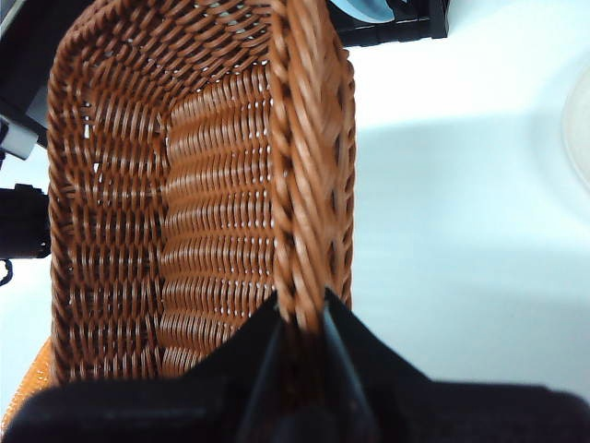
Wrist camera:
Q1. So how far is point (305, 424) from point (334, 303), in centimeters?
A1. Around 3.3 centimeters.

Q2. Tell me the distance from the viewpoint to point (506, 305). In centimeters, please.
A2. Around 31.3 centimeters.

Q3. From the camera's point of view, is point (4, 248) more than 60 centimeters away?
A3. No.

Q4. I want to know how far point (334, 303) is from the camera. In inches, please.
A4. Around 4.6 inches.

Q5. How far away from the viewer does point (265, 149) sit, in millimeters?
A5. Around 209 millimeters.

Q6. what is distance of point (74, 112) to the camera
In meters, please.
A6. Around 0.235 meters.

